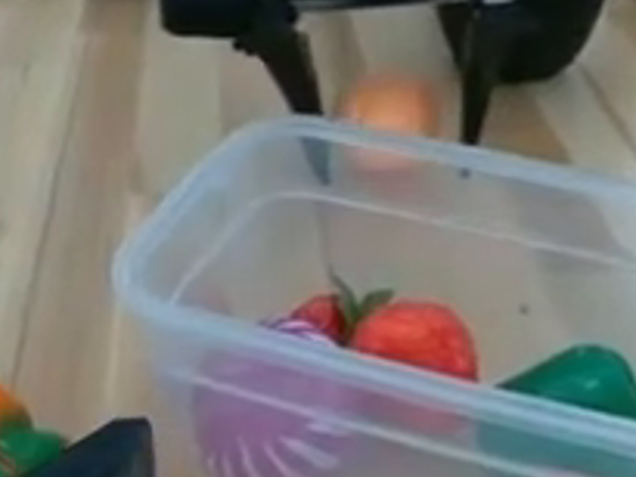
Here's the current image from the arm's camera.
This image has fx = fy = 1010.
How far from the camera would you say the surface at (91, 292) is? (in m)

0.406

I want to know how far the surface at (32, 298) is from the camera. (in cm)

40.1

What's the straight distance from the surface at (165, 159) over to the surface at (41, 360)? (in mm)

157

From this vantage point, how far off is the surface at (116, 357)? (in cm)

37.4

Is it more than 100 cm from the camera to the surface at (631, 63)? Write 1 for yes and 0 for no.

0

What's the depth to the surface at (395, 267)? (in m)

0.368

